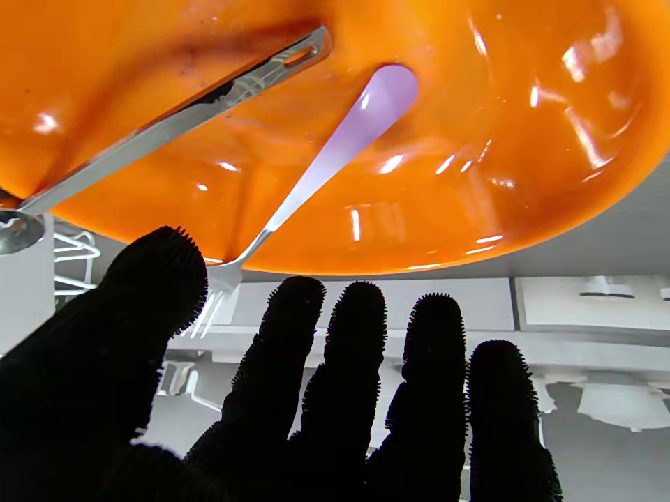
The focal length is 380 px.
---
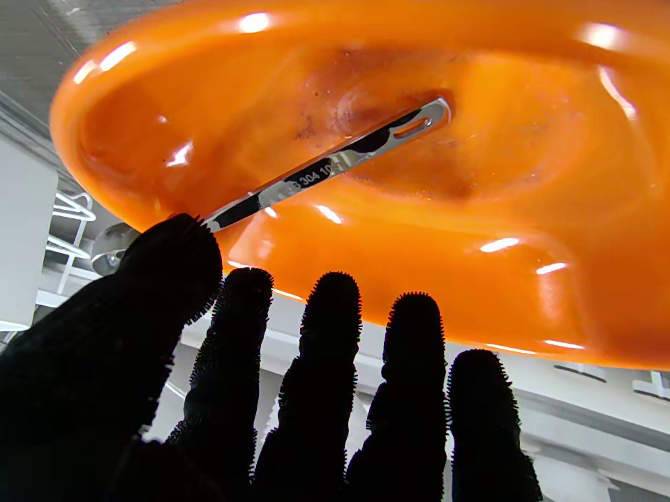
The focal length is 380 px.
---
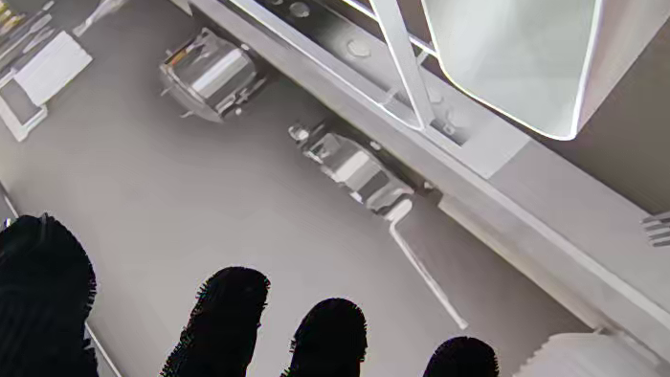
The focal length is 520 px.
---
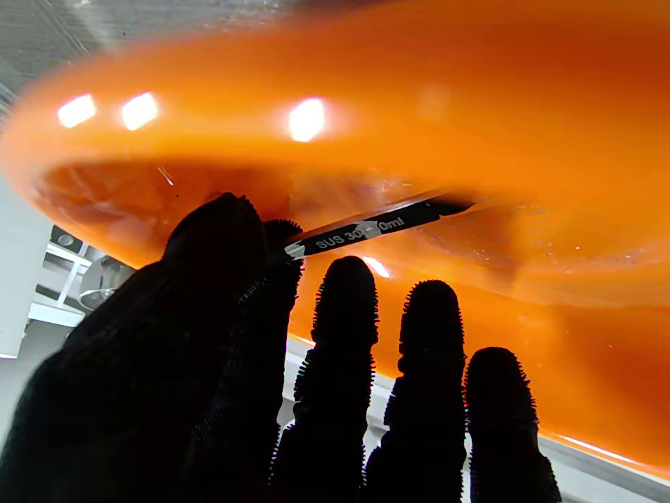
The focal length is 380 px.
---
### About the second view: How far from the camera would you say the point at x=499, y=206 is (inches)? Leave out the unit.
5.7

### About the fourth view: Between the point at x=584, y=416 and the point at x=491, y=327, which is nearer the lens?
point at x=584, y=416

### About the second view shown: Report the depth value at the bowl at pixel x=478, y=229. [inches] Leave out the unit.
6.2

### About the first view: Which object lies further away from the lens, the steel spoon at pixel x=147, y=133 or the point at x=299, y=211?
point at x=299, y=211

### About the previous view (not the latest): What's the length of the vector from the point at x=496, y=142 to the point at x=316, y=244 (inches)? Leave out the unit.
7.5

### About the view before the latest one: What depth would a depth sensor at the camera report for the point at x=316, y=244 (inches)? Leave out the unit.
19.8

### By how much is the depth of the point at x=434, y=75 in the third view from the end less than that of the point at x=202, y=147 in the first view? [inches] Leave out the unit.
2.2

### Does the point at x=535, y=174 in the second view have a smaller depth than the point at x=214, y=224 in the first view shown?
Yes.

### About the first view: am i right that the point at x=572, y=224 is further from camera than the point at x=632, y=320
No.

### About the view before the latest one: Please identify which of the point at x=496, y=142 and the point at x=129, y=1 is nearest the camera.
point at x=496, y=142

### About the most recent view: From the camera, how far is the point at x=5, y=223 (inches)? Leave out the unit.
6.3

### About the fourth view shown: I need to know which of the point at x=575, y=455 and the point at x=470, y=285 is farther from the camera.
point at x=575, y=455

